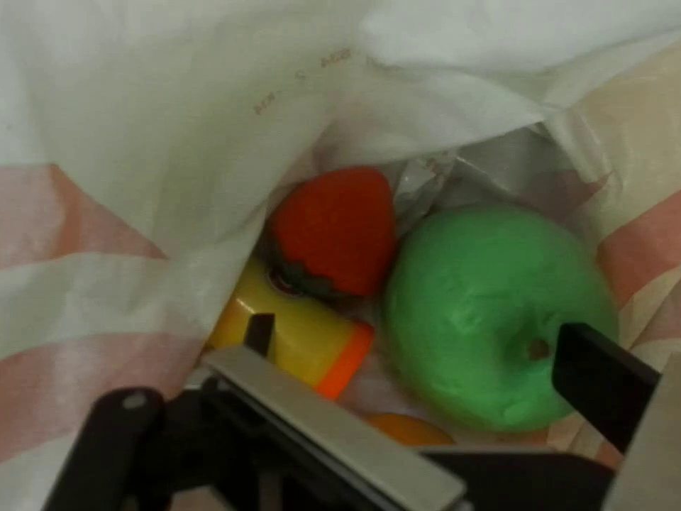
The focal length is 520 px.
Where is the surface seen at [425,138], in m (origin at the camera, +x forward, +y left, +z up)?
(0.184, -0.030, 0.041)

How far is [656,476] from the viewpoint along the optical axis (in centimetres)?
8.0

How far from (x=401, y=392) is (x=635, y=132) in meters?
0.122

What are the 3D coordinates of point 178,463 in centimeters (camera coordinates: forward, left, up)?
(10.6, 3.3, -4.3)

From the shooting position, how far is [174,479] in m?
0.106

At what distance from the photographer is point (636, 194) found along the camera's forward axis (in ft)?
0.611

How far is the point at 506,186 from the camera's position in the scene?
8.23 inches

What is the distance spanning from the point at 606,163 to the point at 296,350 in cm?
12.6

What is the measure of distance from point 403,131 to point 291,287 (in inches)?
2.65

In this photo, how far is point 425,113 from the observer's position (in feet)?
0.594

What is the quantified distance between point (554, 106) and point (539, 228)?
4.1 centimetres

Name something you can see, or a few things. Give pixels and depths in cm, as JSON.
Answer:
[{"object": "round green apple", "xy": [486, 308], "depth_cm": 16.2}]

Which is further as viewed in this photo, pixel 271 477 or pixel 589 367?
pixel 589 367

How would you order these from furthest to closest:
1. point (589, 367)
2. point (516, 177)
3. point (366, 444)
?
point (516, 177), point (589, 367), point (366, 444)

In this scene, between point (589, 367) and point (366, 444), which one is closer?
point (366, 444)

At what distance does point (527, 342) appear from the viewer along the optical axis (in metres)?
0.162

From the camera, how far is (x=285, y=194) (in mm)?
186

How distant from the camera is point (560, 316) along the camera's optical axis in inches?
6.41
